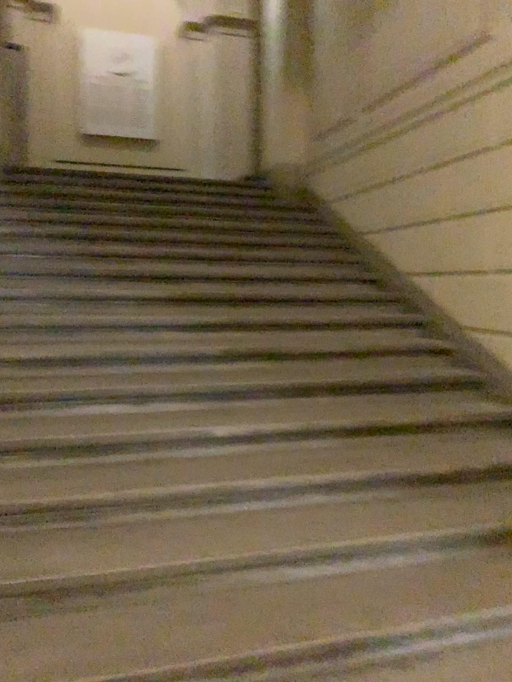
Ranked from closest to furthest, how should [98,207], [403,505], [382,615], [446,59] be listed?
[382,615], [403,505], [446,59], [98,207]

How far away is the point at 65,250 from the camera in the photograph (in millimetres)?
4128

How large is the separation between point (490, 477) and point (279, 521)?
41.7 inches

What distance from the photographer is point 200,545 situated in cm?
202

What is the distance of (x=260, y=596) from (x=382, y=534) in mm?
550

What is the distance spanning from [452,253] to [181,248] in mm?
1915

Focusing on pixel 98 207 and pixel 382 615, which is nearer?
pixel 382 615

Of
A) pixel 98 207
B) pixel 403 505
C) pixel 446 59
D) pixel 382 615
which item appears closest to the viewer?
pixel 382 615

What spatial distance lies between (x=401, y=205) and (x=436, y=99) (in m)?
0.74

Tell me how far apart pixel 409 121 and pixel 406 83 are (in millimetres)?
299

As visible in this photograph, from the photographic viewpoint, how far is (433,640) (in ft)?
6.20

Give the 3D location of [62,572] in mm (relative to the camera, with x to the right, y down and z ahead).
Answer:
(-620, 744, 1868)

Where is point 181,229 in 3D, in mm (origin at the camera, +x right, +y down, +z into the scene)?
(-590, -890, 4615)

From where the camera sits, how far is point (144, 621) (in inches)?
70.9

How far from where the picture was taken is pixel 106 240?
4330 mm

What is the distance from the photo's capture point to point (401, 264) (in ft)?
14.0

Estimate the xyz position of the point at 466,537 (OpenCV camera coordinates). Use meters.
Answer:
(0.82, 0.77, 2.27)

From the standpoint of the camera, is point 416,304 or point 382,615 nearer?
point 382,615

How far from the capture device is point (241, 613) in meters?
1.86

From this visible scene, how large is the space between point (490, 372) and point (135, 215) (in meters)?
3.01

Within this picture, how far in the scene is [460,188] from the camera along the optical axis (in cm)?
361

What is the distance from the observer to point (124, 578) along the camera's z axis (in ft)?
6.25
